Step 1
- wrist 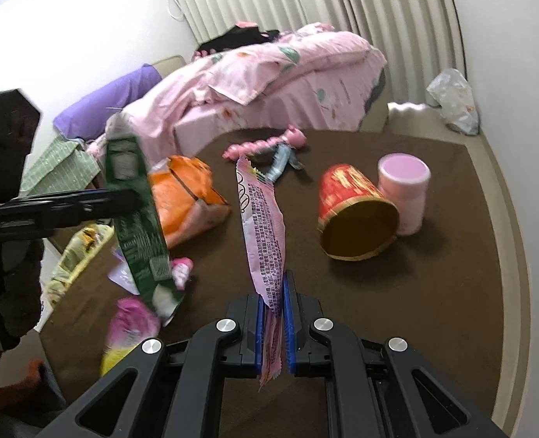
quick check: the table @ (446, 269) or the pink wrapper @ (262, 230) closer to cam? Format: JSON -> {"answer": "pink wrapper"}
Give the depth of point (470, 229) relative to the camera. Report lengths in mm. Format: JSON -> {"answer_mm": 193}
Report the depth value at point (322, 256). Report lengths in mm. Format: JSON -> {"answer_mm": 227}
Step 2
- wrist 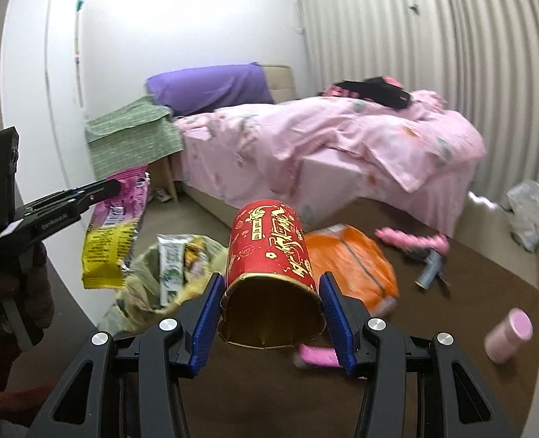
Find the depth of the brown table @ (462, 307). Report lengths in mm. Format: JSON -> {"answer_mm": 271}
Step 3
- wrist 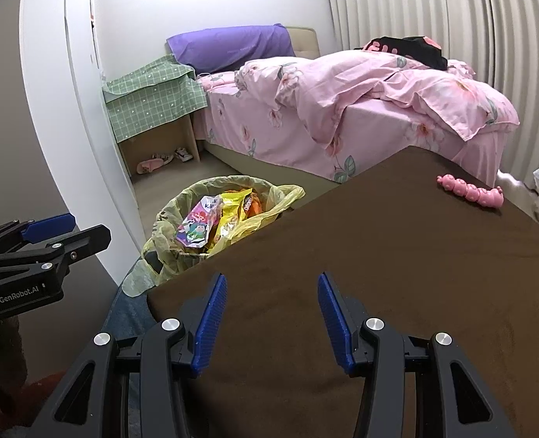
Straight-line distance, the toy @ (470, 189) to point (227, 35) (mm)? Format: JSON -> {"answer_mm": 2127}
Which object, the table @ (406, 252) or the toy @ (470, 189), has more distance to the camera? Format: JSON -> {"answer": "toy"}
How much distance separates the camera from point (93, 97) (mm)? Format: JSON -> {"answer_mm": 722}
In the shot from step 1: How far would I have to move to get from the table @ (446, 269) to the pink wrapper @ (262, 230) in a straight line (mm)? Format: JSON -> {"answer_mm": 183}
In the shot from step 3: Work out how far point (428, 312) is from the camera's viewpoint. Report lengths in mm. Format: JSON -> {"answer_mm": 193}
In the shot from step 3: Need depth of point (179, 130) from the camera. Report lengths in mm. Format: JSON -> {"answer_mm": 1849}
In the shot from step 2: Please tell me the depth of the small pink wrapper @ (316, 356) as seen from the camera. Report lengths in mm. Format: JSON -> {"answer_mm": 235}
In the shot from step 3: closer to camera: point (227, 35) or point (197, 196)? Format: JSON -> {"answer": "point (197, 196)"}
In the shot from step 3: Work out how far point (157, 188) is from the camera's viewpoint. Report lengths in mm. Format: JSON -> {"answer_mm": 1587}
